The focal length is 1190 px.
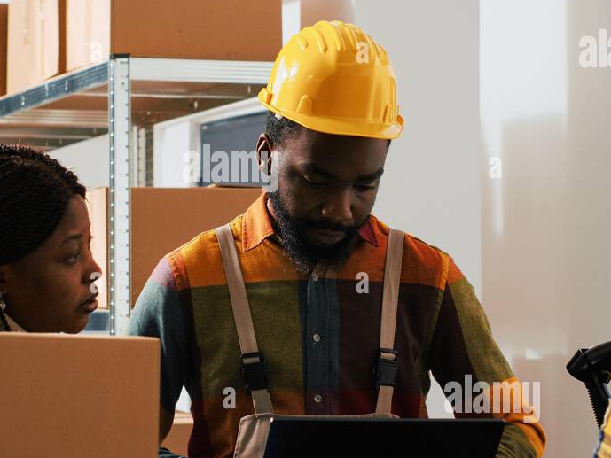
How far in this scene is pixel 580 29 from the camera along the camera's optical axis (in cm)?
439

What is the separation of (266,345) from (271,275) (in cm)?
13

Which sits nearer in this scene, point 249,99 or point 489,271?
point 249,99

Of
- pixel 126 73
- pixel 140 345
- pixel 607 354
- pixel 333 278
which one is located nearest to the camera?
pixel 140 345

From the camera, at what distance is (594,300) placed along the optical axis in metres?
4.35

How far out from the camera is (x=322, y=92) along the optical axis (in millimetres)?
2040

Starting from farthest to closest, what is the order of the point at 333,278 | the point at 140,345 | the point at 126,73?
the point at 126,73
the point at 333,278
the point at 140,345

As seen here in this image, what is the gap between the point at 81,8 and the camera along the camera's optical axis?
3.54 metres

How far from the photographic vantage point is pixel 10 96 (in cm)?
403

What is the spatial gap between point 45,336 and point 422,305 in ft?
3.65

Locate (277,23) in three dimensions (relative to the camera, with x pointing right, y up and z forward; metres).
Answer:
(-0.08, 0.61, 3.52)

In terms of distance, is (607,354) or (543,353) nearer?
(607,354)

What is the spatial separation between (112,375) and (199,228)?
2.43 metres

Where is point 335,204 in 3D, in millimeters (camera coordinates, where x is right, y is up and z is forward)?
(50, 41, 1991)

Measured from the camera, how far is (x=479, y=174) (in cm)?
370

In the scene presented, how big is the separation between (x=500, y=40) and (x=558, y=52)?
330mm

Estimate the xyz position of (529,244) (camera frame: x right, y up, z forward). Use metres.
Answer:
(0.85, -0.06, 4.58)

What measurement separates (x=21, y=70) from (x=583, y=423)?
232cm

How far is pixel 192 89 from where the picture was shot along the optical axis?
372 centimetres

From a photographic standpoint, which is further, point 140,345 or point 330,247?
point 330,247

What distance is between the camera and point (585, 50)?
4371mm

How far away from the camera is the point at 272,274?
2020 millimetres

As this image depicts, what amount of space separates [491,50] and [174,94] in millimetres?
1522
